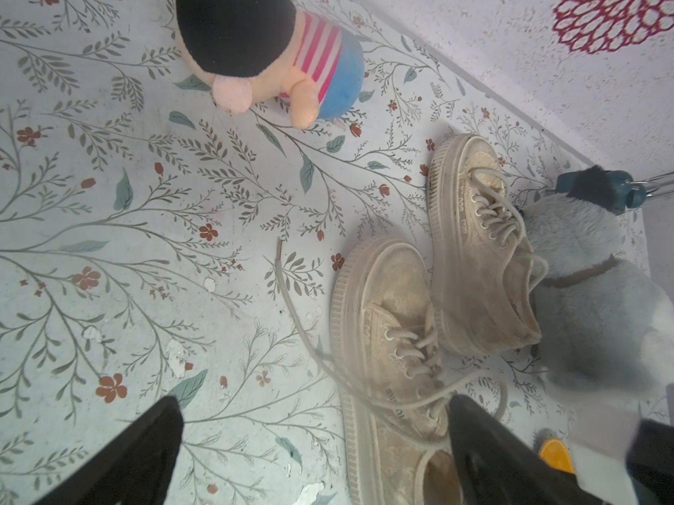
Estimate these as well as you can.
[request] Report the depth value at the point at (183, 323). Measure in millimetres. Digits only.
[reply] 216
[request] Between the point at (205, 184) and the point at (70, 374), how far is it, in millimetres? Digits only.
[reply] 159
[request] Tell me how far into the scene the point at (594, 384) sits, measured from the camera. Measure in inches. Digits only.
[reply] 13.2
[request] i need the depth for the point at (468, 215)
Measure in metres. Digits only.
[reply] 0.315
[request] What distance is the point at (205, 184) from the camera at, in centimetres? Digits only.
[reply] 23.9
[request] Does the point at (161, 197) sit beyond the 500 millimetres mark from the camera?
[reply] no
